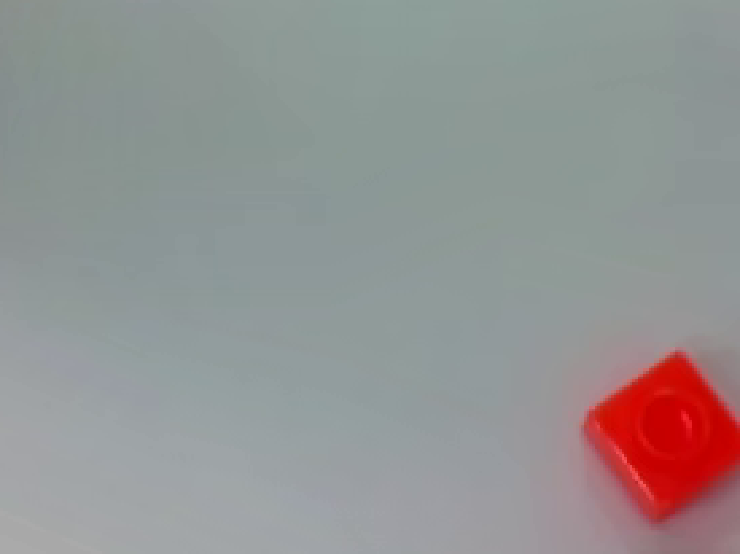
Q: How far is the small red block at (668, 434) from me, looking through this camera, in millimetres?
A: Roughly 203 mm.
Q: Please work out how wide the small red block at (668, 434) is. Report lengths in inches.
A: Best guess: 0.6 in.
